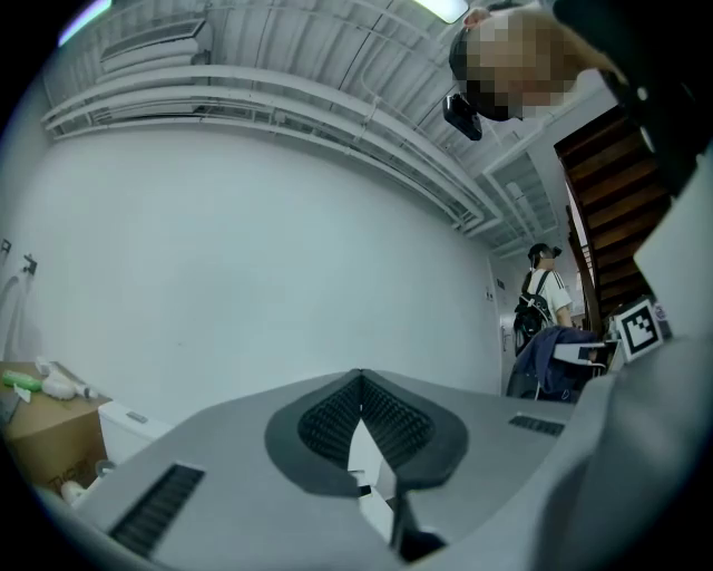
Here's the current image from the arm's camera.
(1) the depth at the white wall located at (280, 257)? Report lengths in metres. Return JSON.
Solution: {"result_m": 0.795}
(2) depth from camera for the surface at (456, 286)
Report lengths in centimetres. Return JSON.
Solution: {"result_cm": 139.0}
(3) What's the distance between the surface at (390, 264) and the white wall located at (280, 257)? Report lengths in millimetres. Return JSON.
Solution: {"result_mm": 679}
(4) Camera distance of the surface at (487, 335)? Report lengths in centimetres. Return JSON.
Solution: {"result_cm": 146.2}
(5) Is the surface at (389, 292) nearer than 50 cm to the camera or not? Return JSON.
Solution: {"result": false}
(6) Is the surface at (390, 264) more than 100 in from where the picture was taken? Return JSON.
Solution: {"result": false}
